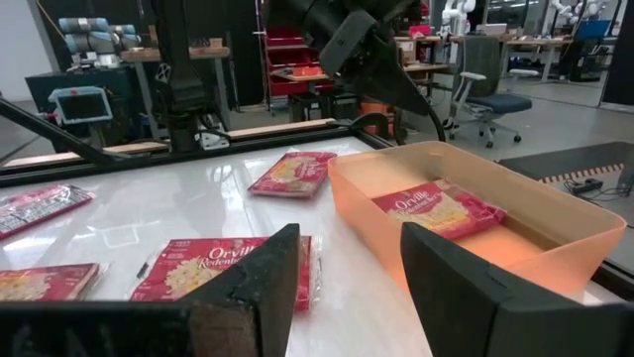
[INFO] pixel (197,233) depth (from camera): 0.39 m.
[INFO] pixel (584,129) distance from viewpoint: 3.45 m.
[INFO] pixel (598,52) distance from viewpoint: 5.04 m.
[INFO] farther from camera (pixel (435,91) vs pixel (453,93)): Pixel (435,91).
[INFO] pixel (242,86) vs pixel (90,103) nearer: Pixel (90,103).
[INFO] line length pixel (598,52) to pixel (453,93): 3.65 m.
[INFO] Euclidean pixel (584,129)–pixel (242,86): 4.13 m.
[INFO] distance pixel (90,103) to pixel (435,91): 3.48 m.
